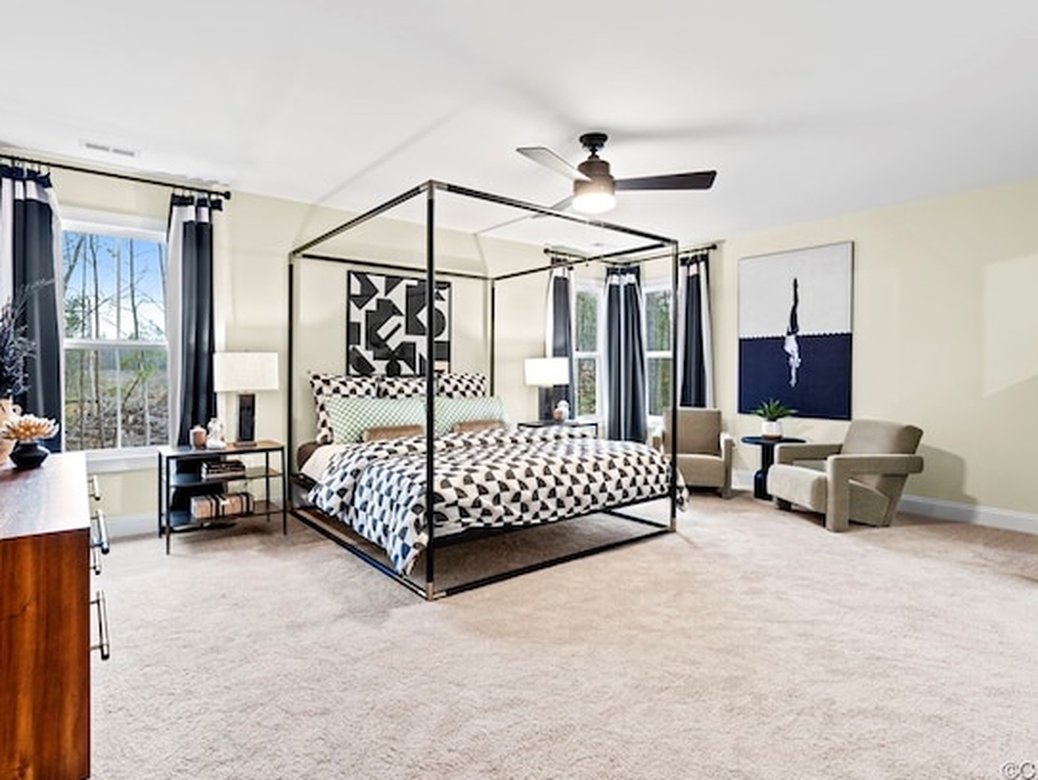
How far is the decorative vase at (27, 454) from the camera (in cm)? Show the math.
Edges: (10, 454), (48, 454)
Physical span ~ 15.9 cm
Apparent span = 48 - 10 = 38 px
Focal length ~ 610 px
Distance = focal length * physical span / apparent span = 610 * 15.9 / 38 = 255.2 cm
